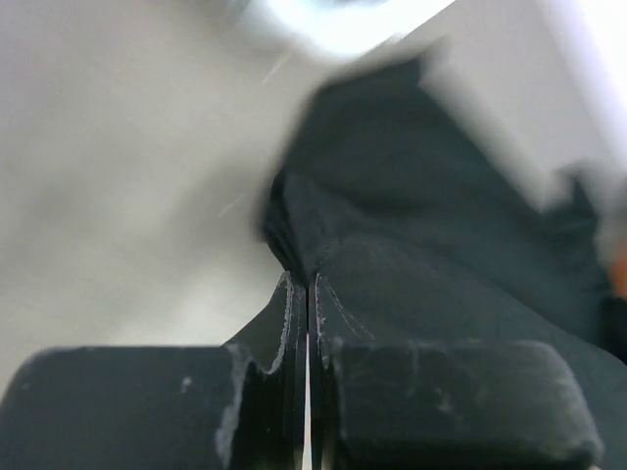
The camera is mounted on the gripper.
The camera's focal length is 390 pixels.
How much deeper does the surface at (389,124) sit in the image than the surface at (1,138)? A rough figure will do.
~0.12 m
How much deeper does the surface at (566,67) sit in the image than the surface at (227,217)? A rough figure will do.
~0.27 m
How much deeper does the surface at (528,120) sit in the image than the surface at (432,59)? A rough figure will do.
~0.09 m
what is distance of the surface at (586,276) to the camera
A rough figure will do.
~0.43 m
In the actual world, the surface at (1,138) is how far from the surface at (227,217)? A rough figure will do.
~0.13 m
